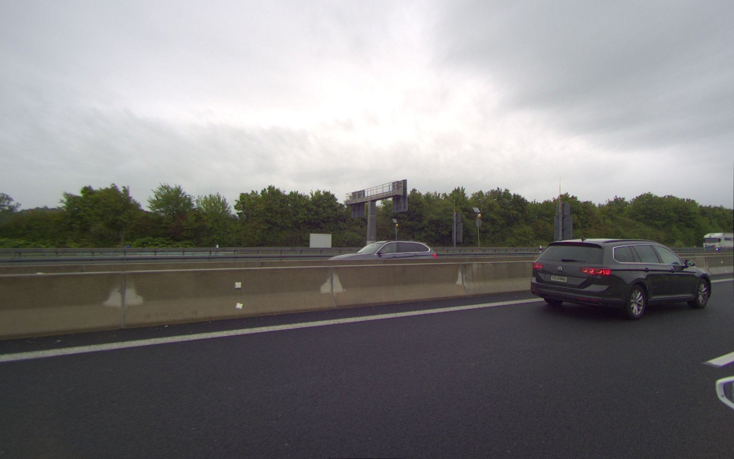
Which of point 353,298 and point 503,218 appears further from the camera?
point 503,218

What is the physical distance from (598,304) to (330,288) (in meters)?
4.81

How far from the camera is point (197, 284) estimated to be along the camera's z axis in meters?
6.36

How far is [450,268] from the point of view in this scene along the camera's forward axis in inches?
359

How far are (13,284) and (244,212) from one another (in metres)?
66.3

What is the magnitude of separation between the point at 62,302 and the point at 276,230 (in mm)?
61453

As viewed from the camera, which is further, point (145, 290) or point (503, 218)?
point (503, 218)

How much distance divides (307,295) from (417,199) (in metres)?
65.2

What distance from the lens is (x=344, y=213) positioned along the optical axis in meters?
71.0

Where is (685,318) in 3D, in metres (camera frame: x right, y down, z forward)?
(5.75, 1.51, 6.86)

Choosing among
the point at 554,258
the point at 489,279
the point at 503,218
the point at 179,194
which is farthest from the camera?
the point at 503,218

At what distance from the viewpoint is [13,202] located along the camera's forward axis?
60900mm

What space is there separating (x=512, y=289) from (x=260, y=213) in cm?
6780

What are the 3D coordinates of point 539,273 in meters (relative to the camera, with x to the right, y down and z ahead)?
(3.03, 0.71, 6.73)

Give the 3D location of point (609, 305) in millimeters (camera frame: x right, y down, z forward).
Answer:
(4260, 1242, 6703)

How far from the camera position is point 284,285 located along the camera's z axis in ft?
23.2

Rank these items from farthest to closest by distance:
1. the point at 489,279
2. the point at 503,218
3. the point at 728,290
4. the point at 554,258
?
the point at 503,218
the point at 728,290
the point at 489,279
the point at 554,258

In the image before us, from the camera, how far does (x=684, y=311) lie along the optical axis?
7.71 metres

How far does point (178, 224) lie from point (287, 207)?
59.0ft

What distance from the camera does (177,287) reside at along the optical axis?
619 centimetres

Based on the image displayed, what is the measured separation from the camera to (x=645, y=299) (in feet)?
24.1

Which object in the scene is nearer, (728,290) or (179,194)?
(728,290)

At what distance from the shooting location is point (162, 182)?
6544 cm
